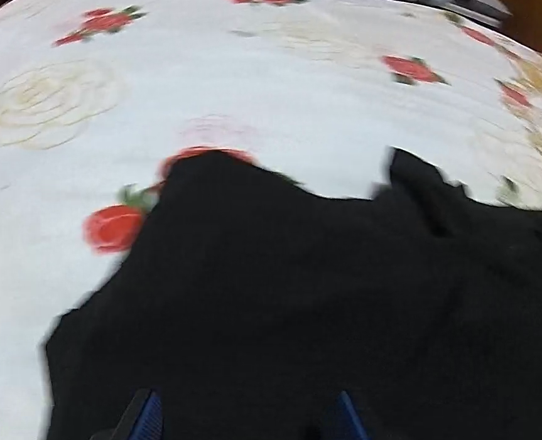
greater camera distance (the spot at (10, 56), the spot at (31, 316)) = spot at (10, 56)
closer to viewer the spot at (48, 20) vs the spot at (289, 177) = spot at (289, 177)
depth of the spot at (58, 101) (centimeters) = 39.4
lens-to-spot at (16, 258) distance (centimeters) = 25.3
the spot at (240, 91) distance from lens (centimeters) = 43.0
